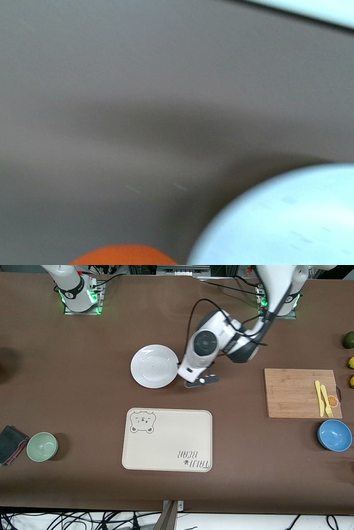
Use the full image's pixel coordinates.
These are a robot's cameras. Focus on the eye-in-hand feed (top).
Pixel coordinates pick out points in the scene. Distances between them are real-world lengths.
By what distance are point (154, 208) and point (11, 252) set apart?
0.473ft

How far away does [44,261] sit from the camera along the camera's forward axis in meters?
0.29

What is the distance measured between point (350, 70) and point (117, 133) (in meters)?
0.19

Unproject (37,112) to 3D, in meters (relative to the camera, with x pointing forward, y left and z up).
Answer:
(0.255, 0.112, 0.016)

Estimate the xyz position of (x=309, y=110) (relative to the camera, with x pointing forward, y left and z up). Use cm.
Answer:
(27.3, -10.5, 1.7)

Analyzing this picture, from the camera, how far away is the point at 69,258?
296mm

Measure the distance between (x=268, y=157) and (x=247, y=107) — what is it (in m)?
0.05

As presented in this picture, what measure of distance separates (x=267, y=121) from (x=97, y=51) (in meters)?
0.14

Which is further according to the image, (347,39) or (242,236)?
(242,236)

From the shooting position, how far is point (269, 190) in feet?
0.89

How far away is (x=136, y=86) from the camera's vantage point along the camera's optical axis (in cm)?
25.6

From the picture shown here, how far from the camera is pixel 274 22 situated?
25.2cm

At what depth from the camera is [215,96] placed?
0.26 metres

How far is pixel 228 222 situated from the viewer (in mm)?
274

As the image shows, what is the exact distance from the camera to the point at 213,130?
27.2cm

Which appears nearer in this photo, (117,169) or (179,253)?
(117,169)

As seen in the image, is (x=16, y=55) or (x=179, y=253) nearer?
(x=16, y=55)
